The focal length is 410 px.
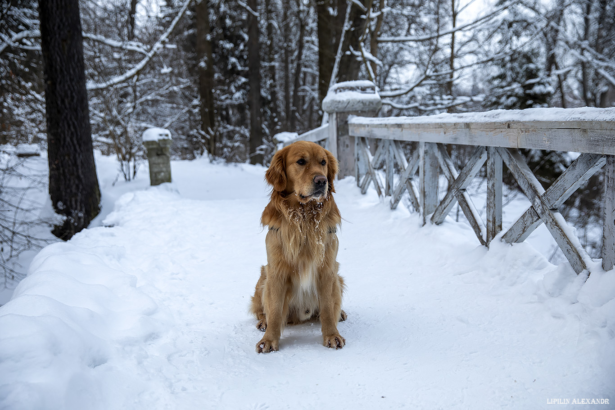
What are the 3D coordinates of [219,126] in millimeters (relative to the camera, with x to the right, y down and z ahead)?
(-3412, -3022, 15688)

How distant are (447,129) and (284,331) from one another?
215 centimetres

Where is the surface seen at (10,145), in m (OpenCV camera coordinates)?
(-5.02, -1.01, 6.86)

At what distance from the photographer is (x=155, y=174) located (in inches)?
314

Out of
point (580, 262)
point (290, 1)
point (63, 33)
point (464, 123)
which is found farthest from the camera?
point (290, 1)

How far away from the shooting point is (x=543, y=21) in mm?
9898

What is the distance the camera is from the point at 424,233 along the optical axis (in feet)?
12.8

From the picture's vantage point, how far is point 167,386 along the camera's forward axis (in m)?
1.86

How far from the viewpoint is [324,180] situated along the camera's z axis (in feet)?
7.82

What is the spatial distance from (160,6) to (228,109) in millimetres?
7822

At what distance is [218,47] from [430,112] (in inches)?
447

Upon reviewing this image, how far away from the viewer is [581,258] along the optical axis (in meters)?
2.23

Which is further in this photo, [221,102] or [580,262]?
[221,102]

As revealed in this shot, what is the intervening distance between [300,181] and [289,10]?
56.6 ft

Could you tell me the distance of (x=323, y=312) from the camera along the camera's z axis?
246 cm

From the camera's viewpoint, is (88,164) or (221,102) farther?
(221,102)

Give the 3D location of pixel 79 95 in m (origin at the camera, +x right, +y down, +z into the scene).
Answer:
(-3.46, -1.66, 6.16)

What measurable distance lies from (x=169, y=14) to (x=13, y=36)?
8.37 metres

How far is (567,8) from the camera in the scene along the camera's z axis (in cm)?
992

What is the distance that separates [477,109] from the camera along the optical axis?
31.0 feet

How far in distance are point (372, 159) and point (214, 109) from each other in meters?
10.8

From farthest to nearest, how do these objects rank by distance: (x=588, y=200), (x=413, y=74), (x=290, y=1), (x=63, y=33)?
1. (x=290, y=1)
2. (x=413, y=74)
3. (x=588, y=200)
4. (x=63, y=33)
